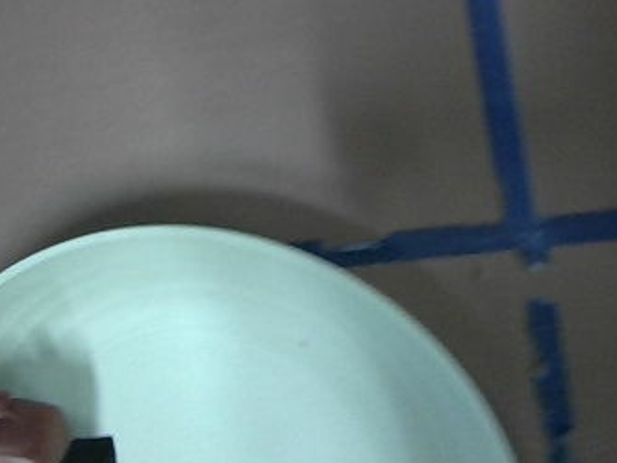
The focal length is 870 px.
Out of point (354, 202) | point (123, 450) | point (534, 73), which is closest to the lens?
point (534, 73)

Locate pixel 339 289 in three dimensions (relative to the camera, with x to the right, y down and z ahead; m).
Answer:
(0.010, 0.018, 0.277)

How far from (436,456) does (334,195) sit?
0.302ft

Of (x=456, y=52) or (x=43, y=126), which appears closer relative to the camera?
(x=456, y=52)

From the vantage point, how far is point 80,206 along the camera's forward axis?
11.86 inches

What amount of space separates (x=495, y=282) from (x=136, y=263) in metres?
0.12

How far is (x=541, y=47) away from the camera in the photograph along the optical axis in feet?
0.86

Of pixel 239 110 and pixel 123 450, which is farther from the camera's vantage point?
pixel 123 450

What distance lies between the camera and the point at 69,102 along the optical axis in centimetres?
29.0

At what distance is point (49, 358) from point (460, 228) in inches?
5.95

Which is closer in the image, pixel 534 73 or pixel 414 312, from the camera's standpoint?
pixel 534 73

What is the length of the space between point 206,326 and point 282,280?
0.04m

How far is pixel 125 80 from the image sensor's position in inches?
11.23

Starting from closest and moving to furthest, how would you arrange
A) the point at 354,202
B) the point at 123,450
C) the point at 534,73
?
the point at 534,73, the point at 354,202, the point at 123,450

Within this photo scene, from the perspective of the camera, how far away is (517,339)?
11.45 inches

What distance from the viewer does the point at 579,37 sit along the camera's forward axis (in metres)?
0.26

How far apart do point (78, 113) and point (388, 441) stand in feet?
0.50

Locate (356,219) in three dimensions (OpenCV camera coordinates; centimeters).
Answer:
(1.6, -0.4, 28.7)

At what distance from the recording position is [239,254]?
0.923ft

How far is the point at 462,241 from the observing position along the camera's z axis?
0.28 m

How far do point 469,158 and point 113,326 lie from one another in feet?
0.44

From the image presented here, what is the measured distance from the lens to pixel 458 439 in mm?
287

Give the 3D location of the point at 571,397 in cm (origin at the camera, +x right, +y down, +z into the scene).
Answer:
(8.8, 5.5, 29.4)
